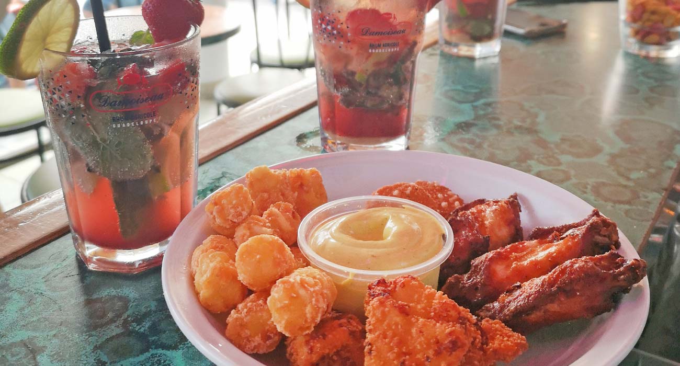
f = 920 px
| the plastic sauce cup width (real) | 6.9 cm |
| the creamy yellow dipping sauce distance to camera | 45.3 cm |
| the grilled chicken wing at <528, 261> measured length | 8.3 cm |
| the creamy yellow dipping sauce long side | 6.4 cm |
